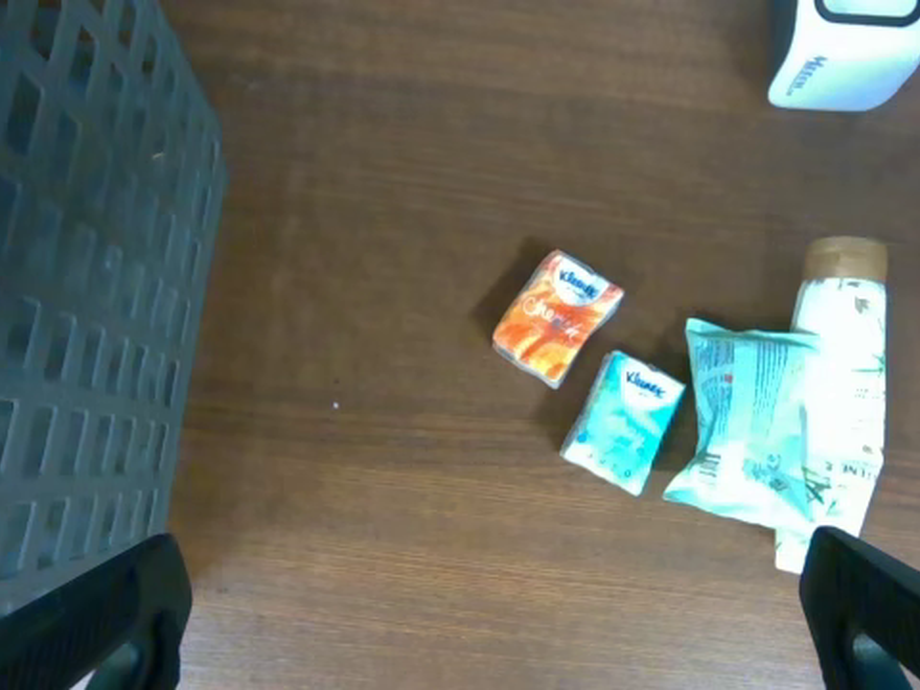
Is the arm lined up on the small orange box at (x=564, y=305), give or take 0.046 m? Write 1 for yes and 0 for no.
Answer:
0
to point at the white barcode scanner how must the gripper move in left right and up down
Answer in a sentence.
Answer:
In the wrist camera view, aligning the jaws with the white barcode scanner takes a move of 0.228 m right and 0.072 m up.
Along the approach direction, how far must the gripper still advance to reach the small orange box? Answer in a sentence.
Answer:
Moving straight along its axis, the tool tip reaches the level of the small orange box after 0.296 m.
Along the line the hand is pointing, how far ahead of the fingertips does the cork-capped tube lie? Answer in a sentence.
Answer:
The gripper's remaining advance to be level with the cork-capped tube is 0.304 m.
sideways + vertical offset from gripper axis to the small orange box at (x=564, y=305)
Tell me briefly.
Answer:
It's 0.040 m right and 0.079 m down.
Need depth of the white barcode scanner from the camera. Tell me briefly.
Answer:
The depth of the white barcode scanner is 0.402 m.
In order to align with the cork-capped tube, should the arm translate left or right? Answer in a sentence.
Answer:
Aligning the TCP with the cork-capped tube requires a shift to the right.
